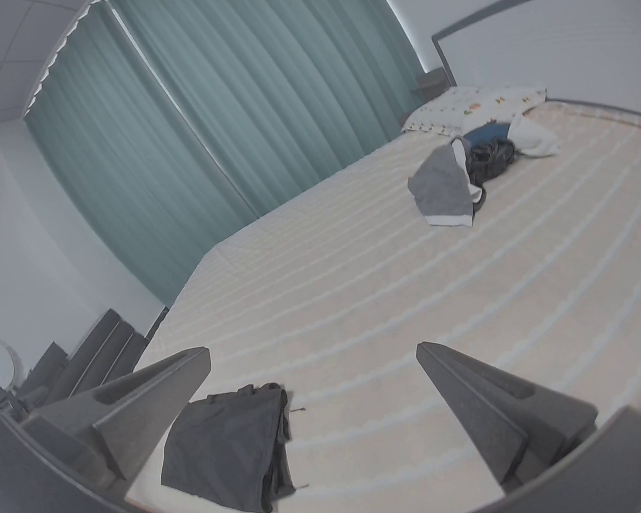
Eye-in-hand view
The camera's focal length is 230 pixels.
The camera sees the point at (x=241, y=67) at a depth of 1.177 metres.
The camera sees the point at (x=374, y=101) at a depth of 1.392 metres.
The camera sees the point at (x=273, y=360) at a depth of 0.460 metres.
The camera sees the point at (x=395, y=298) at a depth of 0.426 metres.
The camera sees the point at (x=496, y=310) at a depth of 0.295 metres.
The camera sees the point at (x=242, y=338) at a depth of 0.571 metres.
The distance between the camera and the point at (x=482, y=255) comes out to 0.377 metres.
